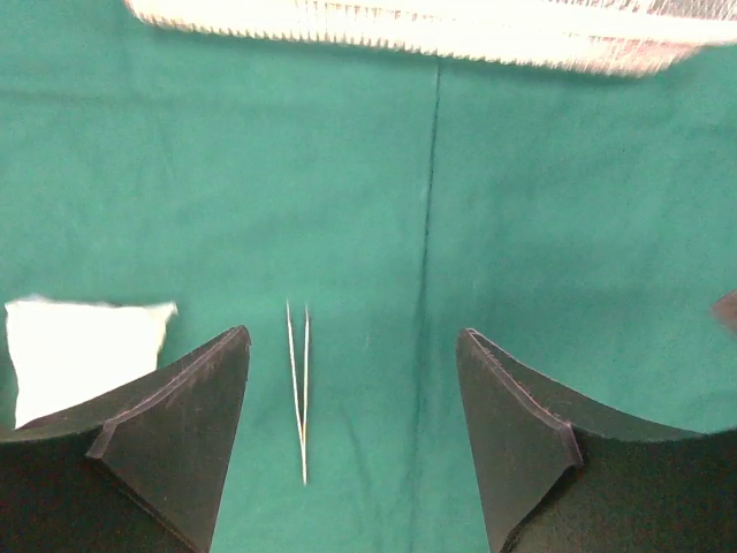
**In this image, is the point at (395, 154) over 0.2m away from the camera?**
Yes.

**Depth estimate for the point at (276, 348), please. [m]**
Depth: 0.284m.

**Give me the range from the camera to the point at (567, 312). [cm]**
30.5cm or so.

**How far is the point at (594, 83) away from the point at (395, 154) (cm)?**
roughly 14.1cm

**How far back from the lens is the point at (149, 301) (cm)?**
About 27.2cm from the camera.

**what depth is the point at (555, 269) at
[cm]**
It's 30.2cm away.

